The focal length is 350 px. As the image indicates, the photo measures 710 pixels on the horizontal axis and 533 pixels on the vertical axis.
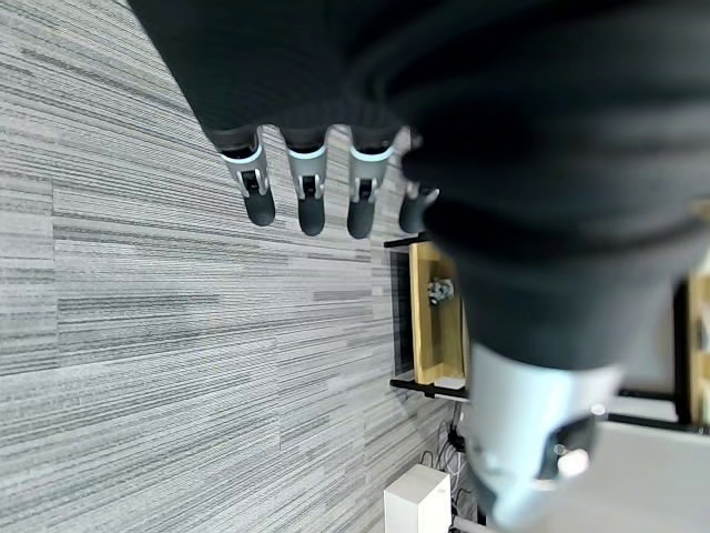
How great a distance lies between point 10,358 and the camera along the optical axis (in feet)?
1.610

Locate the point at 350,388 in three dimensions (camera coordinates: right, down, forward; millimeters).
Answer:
(-40, 324, 1116)

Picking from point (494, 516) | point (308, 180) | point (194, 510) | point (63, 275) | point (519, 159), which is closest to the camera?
point (519, 159)

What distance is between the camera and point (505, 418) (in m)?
0.064

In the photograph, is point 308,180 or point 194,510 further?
point 194,510

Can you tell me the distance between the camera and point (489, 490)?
2.98 inches

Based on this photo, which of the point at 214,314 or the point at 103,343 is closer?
the point at 103,343

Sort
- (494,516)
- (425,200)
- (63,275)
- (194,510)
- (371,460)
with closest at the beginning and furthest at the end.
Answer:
(494,516)
(425,200)
(63,275)
(194,510)
(371,460)

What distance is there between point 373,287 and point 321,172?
3.577 feet

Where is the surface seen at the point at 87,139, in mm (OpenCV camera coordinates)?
(-454, -245, 568)

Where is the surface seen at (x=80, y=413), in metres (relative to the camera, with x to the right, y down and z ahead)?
(-0.453, 0.202, 0.556)

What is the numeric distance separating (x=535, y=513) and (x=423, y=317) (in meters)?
1.246

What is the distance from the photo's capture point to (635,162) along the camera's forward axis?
4.3 centimetres

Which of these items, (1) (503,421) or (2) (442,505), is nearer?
(1) (503,421)

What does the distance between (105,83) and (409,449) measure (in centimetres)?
144.3

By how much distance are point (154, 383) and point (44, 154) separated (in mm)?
415

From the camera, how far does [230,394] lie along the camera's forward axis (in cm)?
77.8

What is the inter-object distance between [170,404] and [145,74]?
62.2 cm

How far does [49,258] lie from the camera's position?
0.530 m

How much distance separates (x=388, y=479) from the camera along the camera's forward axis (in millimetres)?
1281

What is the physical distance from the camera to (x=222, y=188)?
30.15 inches

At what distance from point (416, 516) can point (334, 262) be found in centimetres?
90.7

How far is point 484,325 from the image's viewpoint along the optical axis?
0.062 meters
